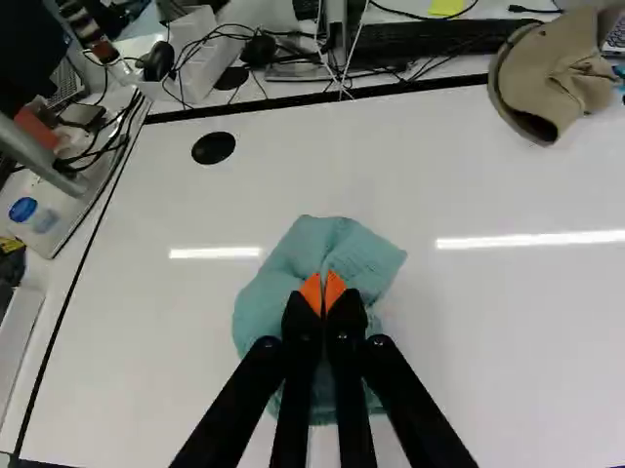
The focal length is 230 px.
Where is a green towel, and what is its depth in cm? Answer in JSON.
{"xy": [283, 277], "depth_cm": 18.2}
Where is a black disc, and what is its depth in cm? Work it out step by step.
Position in the image: (213, 148)
Opposite edges: (192, 158), (234, 137)
Apparent span = √((234 - 192)² + (158 - 137)²) = 47 px
Real span ≈ 8.8 cm
Depth = focal length × real span / apparent span = 230 × 8.8 / 47 = 43.1 cm
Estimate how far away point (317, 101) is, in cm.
47.7
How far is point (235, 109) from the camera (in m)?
0.49
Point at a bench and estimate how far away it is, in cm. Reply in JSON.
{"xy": [458, 341], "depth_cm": 26.2}
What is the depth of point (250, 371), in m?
0.11
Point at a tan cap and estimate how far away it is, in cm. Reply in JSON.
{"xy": [562, 84], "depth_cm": 37.7}
